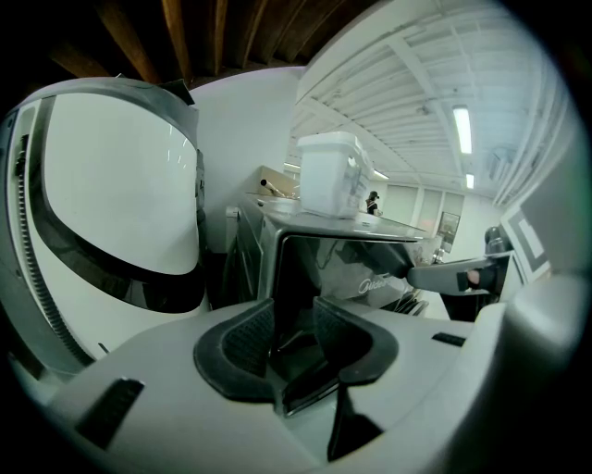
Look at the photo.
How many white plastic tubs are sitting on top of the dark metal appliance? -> Just one
Work out how much farther point (236, 186) lies from the camera than point (302, 152) does. (in cm) Reply in plain English. -> Close to 116.8 cm.
Identify the one closer to the camera: the spot seen at (324, 264) or point (354, 130). Reply in plain English. -> Closer: the spot seen at (324, 264)
Which has more distance from the camera: point (185, 129) or point (215, 174)? Reply in plain English. -> Point (215, 174) sits farther back.
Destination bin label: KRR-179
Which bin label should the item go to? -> It should go to the bin labelled KRR-179.
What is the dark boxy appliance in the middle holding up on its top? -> A white plastic bin is sitting on top of it.
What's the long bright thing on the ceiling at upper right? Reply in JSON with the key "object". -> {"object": "ceiling light"}
